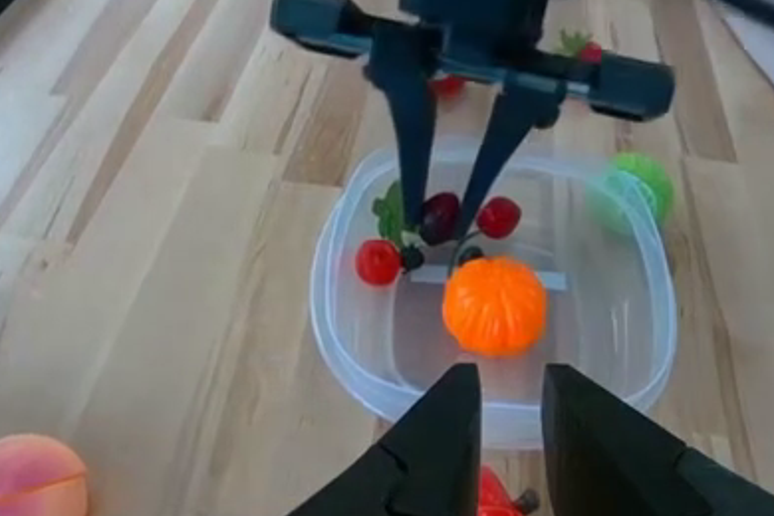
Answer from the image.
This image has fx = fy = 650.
Please estimate how far the red fruit near column 501, row 213 lies ahead of the gripper tips along its pointing axis.

254 millimetres.

